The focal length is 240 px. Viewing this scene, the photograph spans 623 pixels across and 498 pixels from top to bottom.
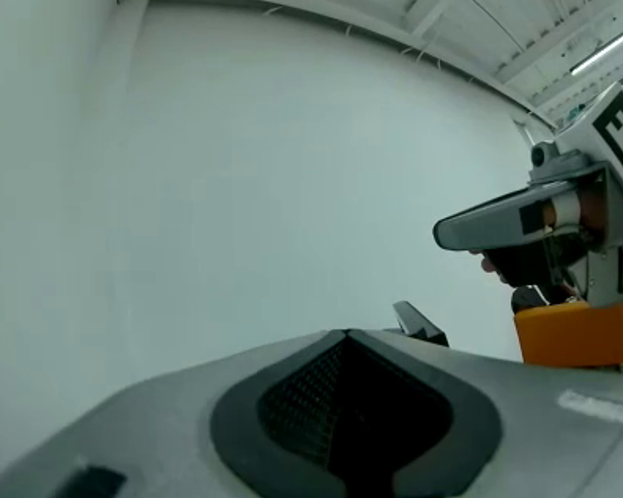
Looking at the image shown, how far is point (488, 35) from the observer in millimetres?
1416

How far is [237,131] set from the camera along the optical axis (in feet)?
2.575

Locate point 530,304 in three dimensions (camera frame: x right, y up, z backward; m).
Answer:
(1.335, -0.393, -1.125)

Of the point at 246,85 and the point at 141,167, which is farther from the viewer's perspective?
the point at 246,85

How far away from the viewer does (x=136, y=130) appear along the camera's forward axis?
2.111ft

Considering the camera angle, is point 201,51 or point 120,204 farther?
point 201,51

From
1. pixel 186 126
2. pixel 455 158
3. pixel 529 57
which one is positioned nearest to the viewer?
pixel 186 126

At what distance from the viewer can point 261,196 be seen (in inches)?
30.07

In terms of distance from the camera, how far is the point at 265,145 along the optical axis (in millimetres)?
814

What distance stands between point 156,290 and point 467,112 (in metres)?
2.413

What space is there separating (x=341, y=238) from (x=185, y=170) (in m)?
0.565

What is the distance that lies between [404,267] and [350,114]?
763 millimetres

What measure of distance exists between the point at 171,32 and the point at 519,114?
170.76 inches

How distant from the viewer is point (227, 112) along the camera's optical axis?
786mm

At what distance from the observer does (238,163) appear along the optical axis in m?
0.759

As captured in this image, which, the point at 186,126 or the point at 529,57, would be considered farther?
the point at 529,57

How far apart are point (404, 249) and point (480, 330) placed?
2.015 ft

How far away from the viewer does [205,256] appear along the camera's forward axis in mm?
657

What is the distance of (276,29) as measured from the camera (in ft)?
3.323

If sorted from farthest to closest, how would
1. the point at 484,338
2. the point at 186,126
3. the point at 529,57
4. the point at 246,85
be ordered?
1. the point at 529,57
2. the point at 484,338
3. the point at 246,85
4. the point at 186,126

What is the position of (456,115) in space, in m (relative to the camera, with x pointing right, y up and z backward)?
(1.144, 1.044, -1.497)

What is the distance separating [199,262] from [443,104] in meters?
1.933

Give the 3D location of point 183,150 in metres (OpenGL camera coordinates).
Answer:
(-0.424, 0.310, -0.696)
